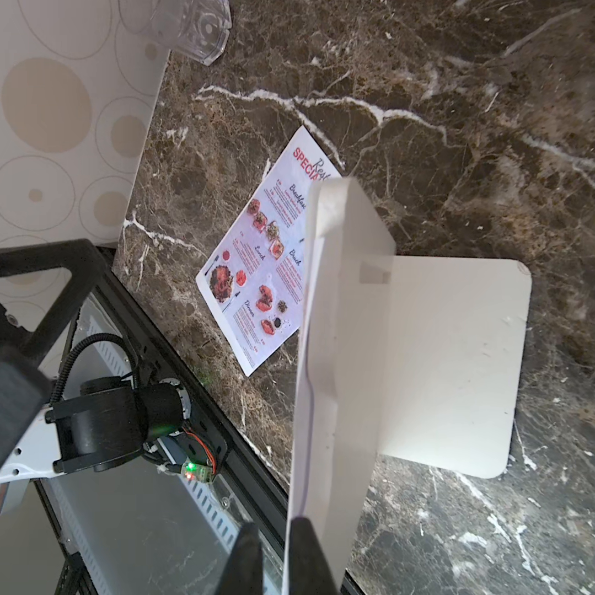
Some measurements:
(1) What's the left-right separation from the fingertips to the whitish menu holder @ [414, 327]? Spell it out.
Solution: right eleven centimetres
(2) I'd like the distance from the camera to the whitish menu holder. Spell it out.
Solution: twenty-nine centimetres
